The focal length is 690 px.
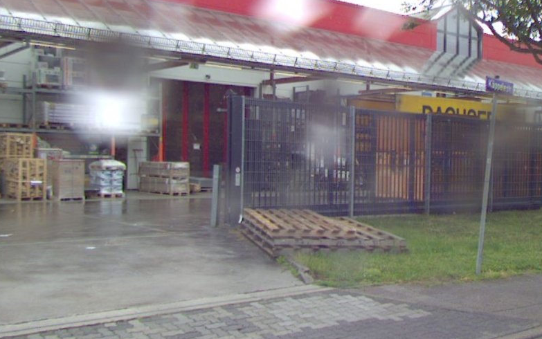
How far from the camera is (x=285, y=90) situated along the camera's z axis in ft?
104

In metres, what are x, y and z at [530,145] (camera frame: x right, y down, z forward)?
(7.65, -0.68, 19.76)

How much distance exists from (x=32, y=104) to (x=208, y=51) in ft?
20.0

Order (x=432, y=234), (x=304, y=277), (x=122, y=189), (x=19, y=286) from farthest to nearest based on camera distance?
(x=122, y=189)
(x=432, y=234)
(x=304, y=277)
(x=19, y=286)

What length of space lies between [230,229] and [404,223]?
3609 mm

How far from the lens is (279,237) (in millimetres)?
9833

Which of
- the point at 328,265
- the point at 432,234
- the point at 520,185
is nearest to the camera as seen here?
the point at 328,265

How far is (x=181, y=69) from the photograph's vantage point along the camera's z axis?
28571 millimetres

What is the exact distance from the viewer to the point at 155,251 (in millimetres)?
10165

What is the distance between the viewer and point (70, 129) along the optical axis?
24.4 metres

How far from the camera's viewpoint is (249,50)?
1198 inches

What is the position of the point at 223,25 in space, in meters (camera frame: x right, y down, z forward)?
(-2.04, -6.11, 30.55)

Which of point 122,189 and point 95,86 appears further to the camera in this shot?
point 122,189

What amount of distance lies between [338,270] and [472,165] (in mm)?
9823

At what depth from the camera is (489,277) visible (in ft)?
29.6

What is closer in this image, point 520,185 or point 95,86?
point 520,185

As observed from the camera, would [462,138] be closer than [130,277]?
No

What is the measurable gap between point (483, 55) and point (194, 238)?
108 feet

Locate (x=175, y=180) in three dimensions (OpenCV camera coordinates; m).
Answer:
(-3.32, 0.36, 24.47)

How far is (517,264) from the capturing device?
9881 millimetres

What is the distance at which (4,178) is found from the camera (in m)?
21.7

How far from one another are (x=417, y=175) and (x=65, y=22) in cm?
1478

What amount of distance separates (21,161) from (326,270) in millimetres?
14571
